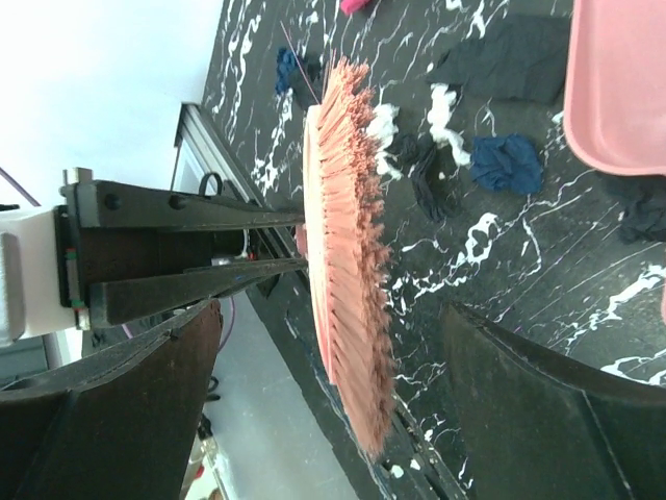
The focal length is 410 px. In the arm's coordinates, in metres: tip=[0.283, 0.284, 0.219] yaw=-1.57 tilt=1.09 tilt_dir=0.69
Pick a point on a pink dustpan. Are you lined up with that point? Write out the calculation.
Pink dustpan: at (616, 72)
Spot straight below the gripper: (559, 264)
Error right in the picture ≈ 0.028 m
Error up in the picture ≈ 0.117 m
Picture right, in the arm's axes = (cos(yaw), sin(yaw)) = (cos(-1.57), sin(-1.57)) = (0.001, -1.000)
Picture up, in the arm's axes = (-sin(yaw), cos(yaw)) = (1.000, 0.001)
Move = error right · picture right + error up · picture up = 0.028 · (0.001, -1.000) + 0.117 · (1.000, 0.001) = (0.117, -0.028) m
Target = tip + move = (0.283, 0.284) + (0.117, -0.028) = (0.400, 0.256) m
Length of the move = √(0.117² + (-0.028)²) = 0.120 m
Lined up (within 0.02 m)? 0.120 ≥ 0.02, so no
